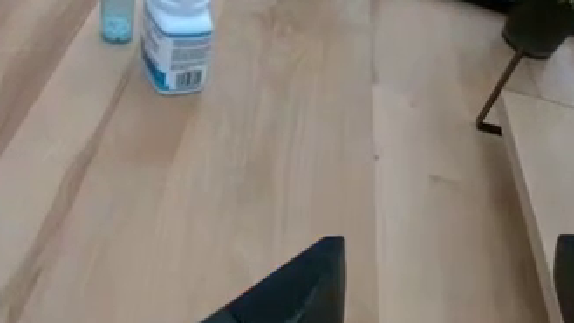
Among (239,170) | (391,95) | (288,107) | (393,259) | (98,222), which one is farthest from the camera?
(391,95)

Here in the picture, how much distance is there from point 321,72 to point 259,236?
18.7 centimetres

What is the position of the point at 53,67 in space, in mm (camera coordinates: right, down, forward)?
(-160, -66, 430)

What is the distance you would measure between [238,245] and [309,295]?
0.282 m

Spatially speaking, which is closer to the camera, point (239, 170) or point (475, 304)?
point (475, 304)

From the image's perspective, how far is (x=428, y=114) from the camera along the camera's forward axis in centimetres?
48.9

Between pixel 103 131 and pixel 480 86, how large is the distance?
0.345 m

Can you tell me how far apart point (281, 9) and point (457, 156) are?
22.3 centimetres

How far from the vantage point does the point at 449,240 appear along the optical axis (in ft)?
1.291

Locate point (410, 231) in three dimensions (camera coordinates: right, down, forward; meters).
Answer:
(0.088, 0.050, 0.392)

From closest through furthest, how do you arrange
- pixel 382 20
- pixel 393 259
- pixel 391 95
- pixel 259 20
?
pixel 393 259
pixel 391 95
pixel 259 20
pixel 382 20

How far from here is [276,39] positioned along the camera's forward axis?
1.685ft

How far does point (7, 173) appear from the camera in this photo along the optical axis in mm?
361

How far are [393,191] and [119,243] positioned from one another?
18.8 centimetres

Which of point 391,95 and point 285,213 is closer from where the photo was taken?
point 285,213

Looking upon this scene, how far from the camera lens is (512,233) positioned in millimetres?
411

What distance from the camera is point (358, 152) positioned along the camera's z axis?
43.7cm

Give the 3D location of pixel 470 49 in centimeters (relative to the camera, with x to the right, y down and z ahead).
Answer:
(19.7, -12.1, 58.2)

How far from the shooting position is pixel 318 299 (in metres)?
0.082

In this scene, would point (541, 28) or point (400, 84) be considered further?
point (541, 28)

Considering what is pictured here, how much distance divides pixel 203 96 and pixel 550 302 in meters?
0.286

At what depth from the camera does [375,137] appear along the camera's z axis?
45.2 cm

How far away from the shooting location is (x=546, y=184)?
39.0 centimetres
